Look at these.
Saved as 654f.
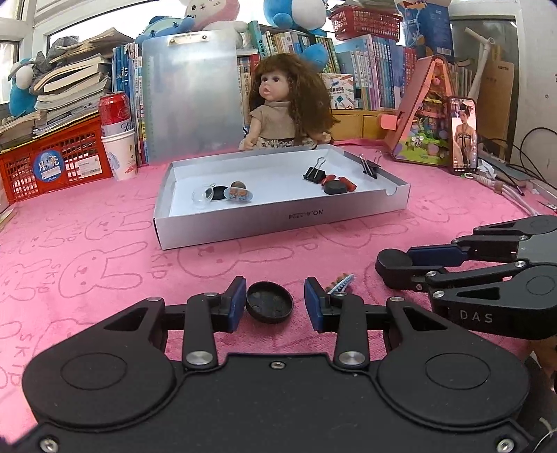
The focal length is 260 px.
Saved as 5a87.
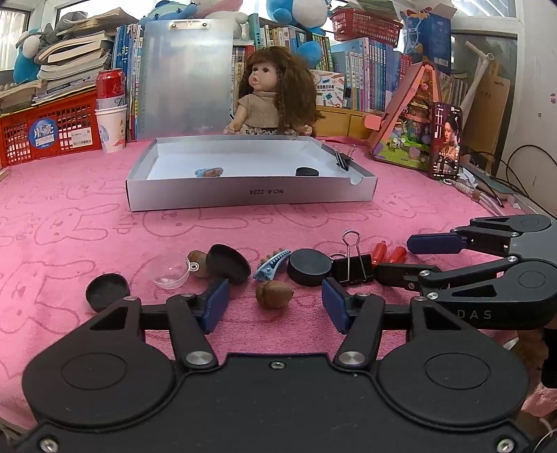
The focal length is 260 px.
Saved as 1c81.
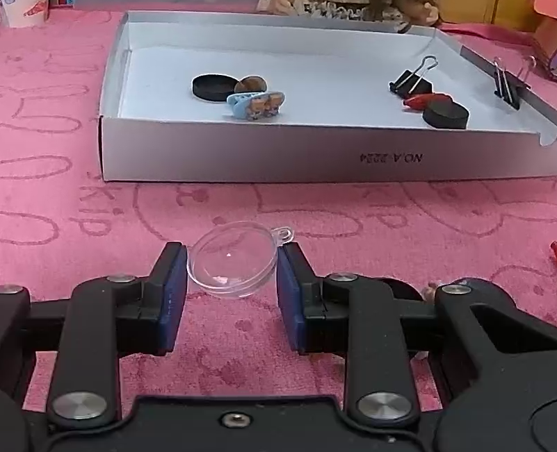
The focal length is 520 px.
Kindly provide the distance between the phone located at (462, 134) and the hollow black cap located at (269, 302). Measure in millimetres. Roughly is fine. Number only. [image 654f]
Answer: 525
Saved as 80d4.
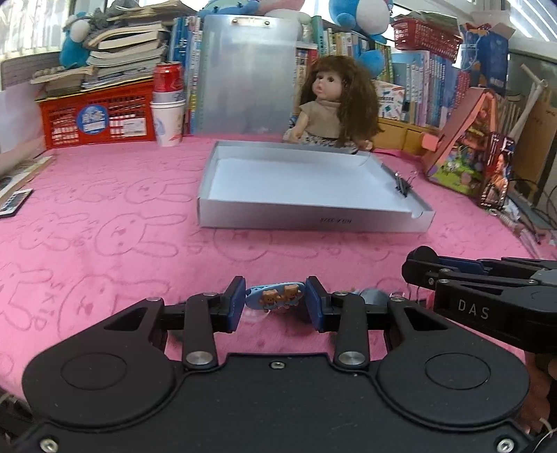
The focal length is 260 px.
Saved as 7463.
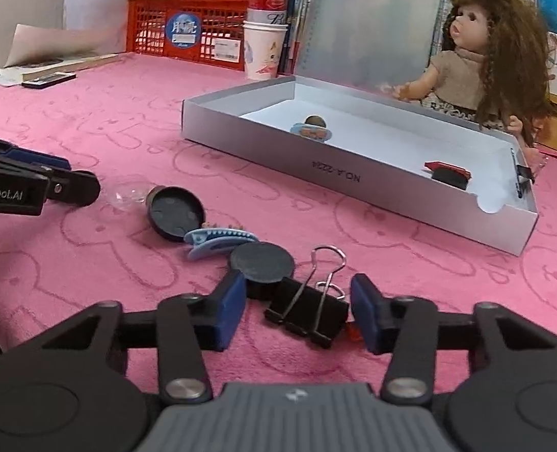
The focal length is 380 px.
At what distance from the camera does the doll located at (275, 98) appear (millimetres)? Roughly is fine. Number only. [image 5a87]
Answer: 509
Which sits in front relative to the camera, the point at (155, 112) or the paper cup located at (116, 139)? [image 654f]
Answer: paper cup located at (116, 139)
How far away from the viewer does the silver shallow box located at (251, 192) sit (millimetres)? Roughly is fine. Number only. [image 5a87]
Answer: 279
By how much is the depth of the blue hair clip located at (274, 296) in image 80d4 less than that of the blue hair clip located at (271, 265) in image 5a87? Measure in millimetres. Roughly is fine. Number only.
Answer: 44
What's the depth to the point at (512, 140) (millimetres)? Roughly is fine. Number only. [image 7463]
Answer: 379
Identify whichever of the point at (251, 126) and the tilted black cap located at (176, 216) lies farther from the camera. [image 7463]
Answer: point at (251, 126)
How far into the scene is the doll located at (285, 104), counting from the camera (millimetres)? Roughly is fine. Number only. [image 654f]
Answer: 496
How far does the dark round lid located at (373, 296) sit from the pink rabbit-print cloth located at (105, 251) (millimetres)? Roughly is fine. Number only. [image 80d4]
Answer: 265
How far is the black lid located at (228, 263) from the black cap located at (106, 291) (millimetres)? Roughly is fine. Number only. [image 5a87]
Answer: 93
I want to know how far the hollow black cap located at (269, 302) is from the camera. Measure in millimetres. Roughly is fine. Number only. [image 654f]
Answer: 167
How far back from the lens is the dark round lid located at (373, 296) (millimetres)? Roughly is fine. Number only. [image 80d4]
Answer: 206
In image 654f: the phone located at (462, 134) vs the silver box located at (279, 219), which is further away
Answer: phone
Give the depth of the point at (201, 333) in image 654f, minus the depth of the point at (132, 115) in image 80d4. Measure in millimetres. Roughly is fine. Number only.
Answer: -445
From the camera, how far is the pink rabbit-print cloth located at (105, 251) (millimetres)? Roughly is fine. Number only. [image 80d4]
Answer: 228
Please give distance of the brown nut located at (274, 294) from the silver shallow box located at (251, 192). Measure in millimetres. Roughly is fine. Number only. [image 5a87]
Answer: 145
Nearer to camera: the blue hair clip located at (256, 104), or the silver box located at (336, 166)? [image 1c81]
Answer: silver box
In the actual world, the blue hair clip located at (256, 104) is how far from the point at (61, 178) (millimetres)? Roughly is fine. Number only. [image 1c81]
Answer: 133
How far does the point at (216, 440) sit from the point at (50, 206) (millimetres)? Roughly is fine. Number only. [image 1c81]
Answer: 203
